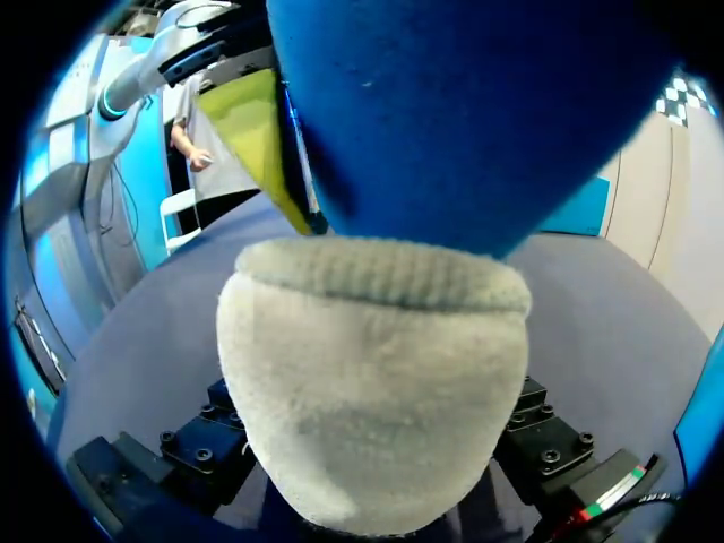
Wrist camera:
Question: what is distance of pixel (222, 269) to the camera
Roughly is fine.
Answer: 0.27 metres

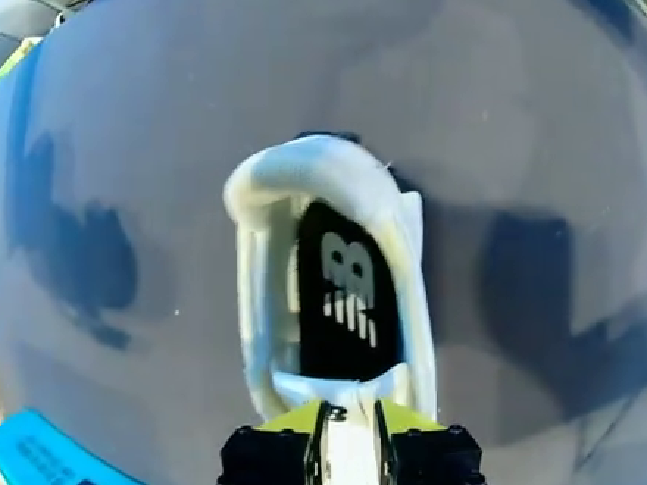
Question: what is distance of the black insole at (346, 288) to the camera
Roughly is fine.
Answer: 0.16 metres

